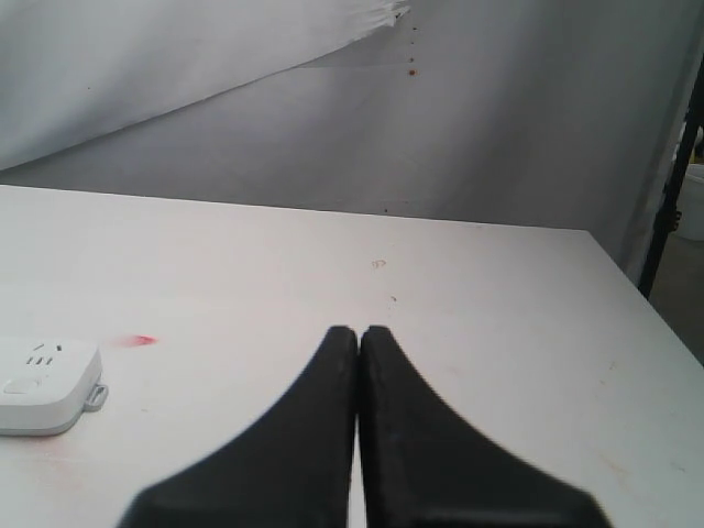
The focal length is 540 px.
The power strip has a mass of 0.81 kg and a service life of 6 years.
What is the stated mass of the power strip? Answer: 0.81 kg
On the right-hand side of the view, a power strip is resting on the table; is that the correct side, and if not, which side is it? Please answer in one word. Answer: Left.
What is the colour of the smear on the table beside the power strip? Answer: The smear is red.
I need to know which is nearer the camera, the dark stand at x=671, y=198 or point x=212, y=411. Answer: Point x=212, y=411.
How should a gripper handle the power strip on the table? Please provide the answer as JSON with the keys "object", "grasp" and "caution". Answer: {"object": "power strip", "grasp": "hold the casing firmly by its opposite sides", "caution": "keep the fingers away from the socket openings"}
